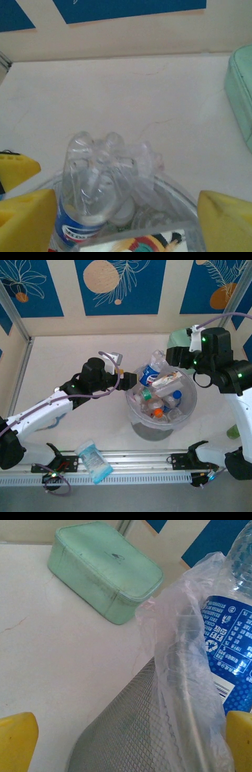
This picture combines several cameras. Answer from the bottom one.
In the gripper's forward direction, the gap from the tips to the blue-label bottle at <244, 651> measures 29 mm.
In this image, the blue-label bottle at <244, 651> sits on the gripper's right.
Relative to where the jaws point in the wrist view, the blue-label bottle at <244, 651> is 21 mm up.
